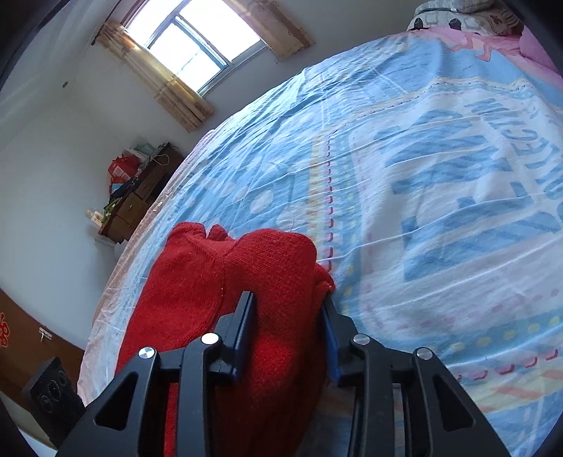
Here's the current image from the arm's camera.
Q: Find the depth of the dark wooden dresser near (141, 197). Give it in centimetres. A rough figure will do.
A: 171 centimeters
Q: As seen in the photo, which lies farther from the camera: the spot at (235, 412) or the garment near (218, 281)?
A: the garment near (218, 281)
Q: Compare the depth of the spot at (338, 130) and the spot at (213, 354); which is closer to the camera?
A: the spot at (213, 354)
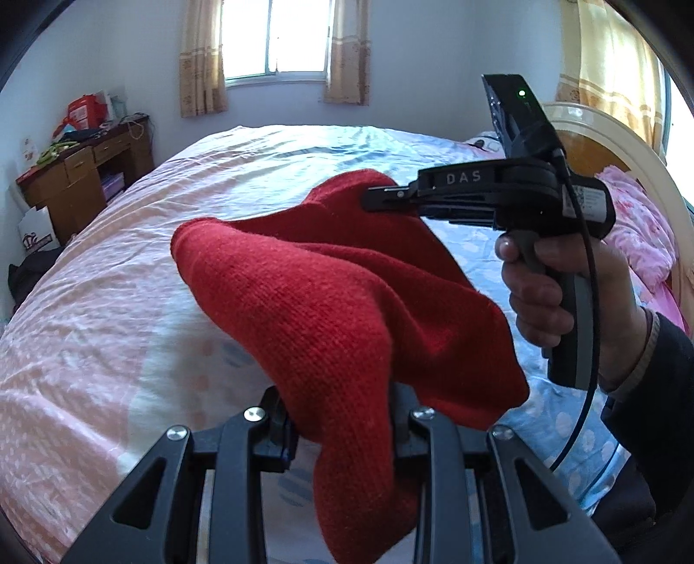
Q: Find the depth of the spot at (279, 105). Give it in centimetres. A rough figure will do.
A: 170 centimeters
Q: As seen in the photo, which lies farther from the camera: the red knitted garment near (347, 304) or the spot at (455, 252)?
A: the spot at (455, 252)
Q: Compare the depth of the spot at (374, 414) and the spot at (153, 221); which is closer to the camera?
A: the spot at (374, 414)
